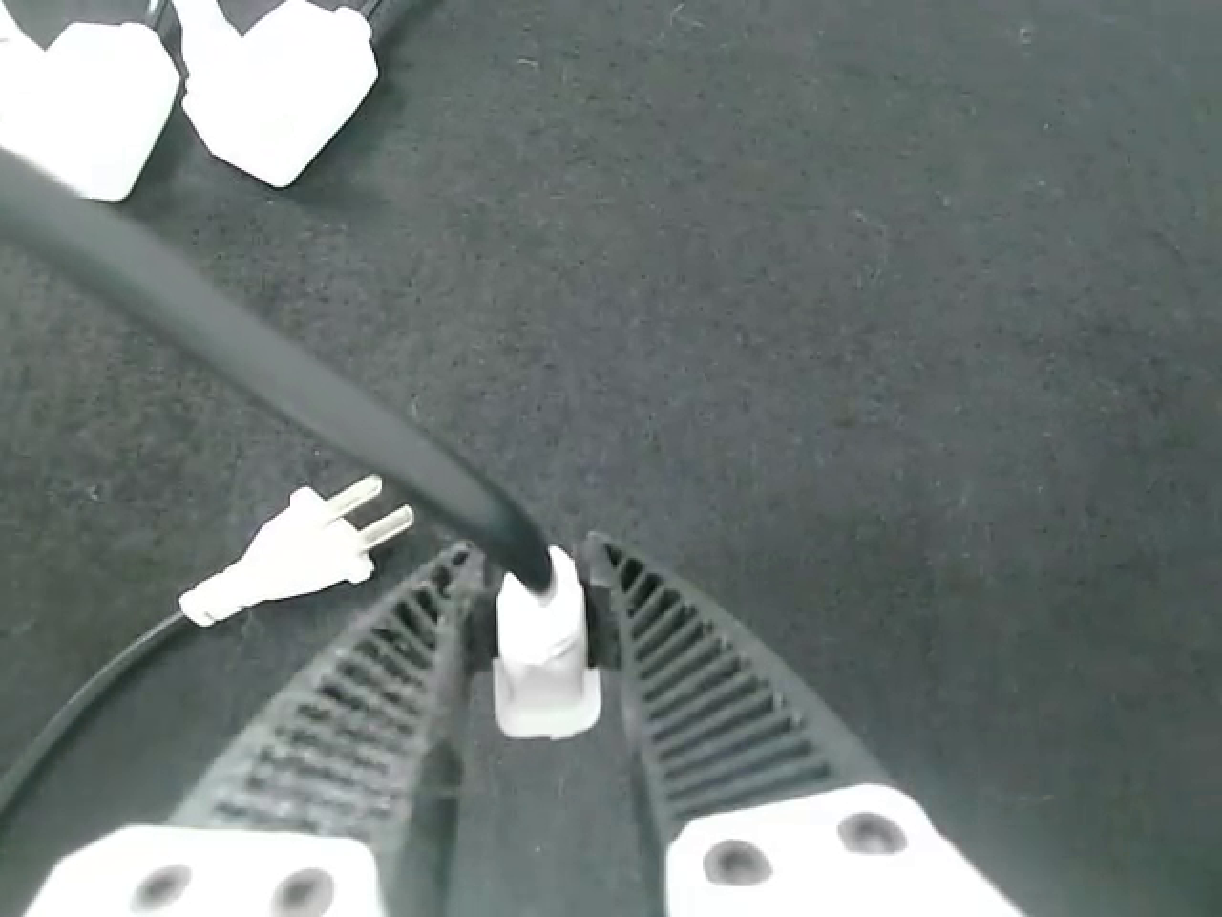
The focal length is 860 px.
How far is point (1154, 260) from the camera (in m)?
0.219
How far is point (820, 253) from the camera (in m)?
0.224
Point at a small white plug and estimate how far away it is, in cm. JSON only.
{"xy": [308, 549], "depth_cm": 18.3}
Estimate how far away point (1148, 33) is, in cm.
24.7
